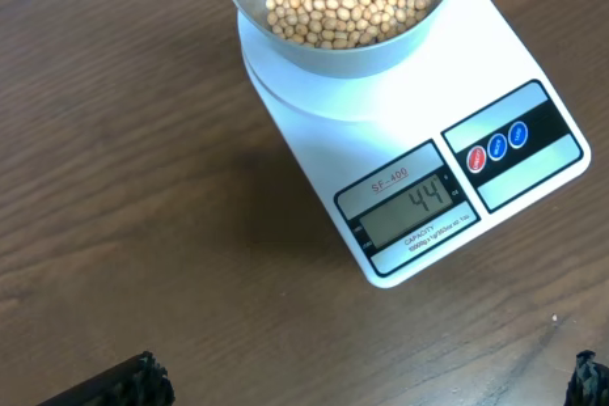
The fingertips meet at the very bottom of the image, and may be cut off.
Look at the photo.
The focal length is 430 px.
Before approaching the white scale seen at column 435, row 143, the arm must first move thirty-eight millimetres to the right and twelve millimetres up.
